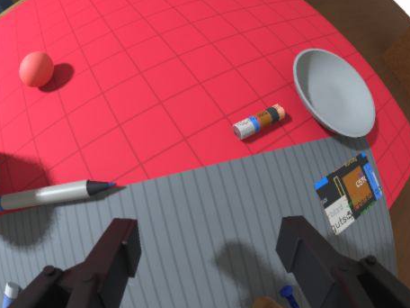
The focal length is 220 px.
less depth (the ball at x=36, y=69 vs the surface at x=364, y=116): the ball at x=36, y=69
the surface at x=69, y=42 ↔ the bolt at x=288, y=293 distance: 0.352 m
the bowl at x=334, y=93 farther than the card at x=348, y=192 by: 0.032 m
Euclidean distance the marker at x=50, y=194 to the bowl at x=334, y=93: 0.299 m
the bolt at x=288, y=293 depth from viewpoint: 0.142 m
